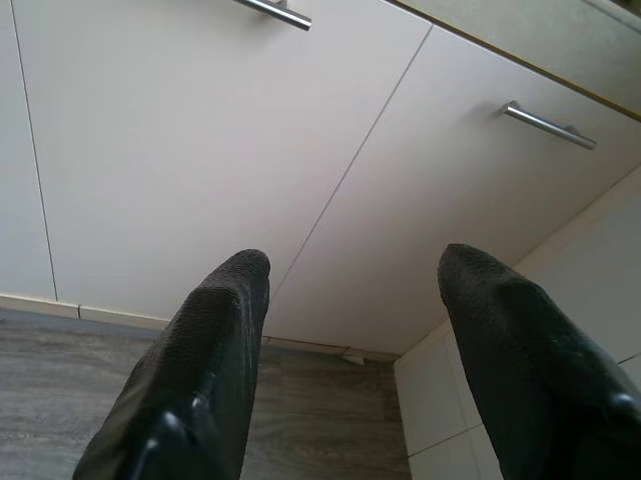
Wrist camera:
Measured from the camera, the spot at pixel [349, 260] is 0.70 metres away.
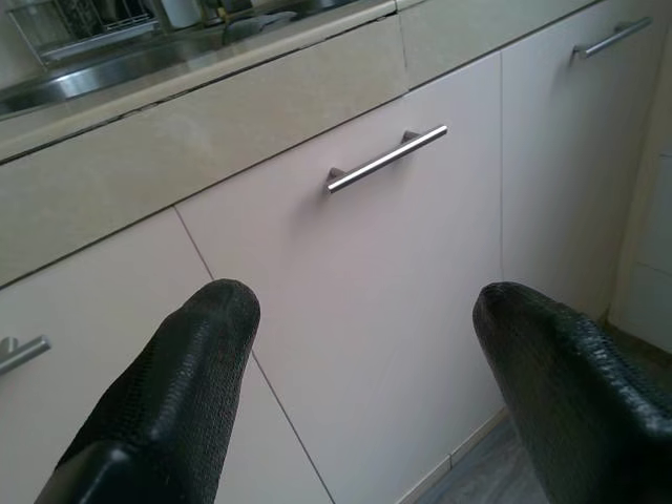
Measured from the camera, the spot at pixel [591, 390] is 0.06 metres away.
